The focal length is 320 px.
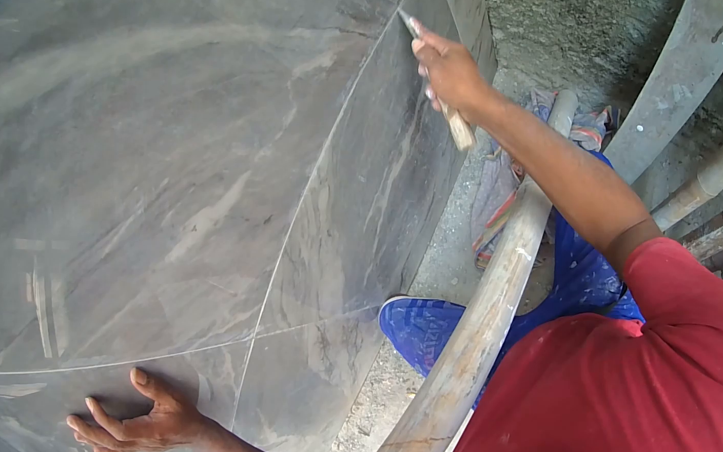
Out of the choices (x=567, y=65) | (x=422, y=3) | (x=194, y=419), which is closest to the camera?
(x=194, y=419)

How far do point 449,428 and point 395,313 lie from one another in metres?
0.471

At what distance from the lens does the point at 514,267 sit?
14.29 inches

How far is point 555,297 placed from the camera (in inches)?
19.99

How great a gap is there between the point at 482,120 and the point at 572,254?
0.364 m

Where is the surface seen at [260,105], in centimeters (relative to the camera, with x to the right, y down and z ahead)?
(-9.4, -10.8, 26.0)

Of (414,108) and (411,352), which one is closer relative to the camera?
(414,108)

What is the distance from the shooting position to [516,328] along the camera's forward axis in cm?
52.7

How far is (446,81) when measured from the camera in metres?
0.318

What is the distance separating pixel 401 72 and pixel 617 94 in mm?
677

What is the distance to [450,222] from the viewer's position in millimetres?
896

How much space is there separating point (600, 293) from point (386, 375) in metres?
0.726

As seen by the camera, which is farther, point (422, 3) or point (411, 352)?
point (411, 352)

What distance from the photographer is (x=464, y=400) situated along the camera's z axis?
10.77 inches

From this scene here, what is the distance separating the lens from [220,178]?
0.850 feet

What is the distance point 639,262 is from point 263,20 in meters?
0.402

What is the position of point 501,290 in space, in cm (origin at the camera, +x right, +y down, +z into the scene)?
(16.6, 7.8, 34.4)

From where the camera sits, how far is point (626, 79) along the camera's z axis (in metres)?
0.509

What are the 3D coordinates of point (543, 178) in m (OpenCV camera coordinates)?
(0.203, -0.055, 0.309)

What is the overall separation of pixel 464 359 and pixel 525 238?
198mm

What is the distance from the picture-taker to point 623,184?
0.260m

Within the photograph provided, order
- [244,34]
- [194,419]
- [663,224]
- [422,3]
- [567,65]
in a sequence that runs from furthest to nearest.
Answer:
[567,65]
[663,224]
[422,3]
[194,419]
[244,34]
